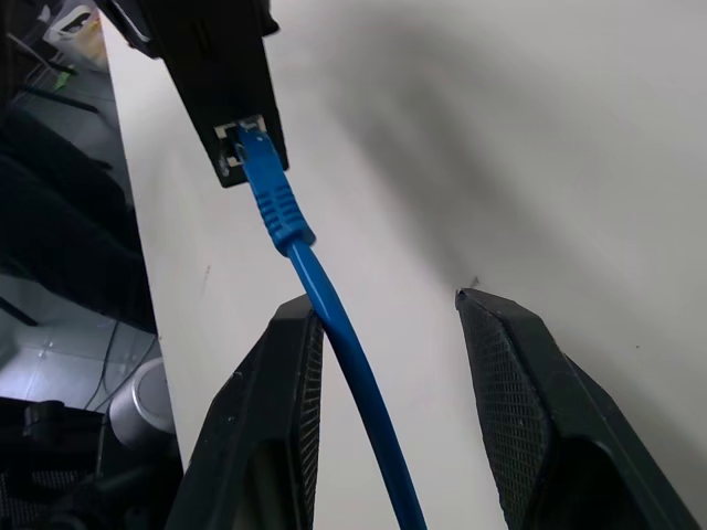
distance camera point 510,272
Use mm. 176 mm
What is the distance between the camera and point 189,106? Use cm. 11.3 cm
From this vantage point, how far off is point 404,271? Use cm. 19.7 cm
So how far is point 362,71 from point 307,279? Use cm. 20.4 cm
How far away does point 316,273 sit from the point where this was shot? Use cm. 9.2 cm
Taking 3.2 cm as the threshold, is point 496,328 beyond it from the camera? yes
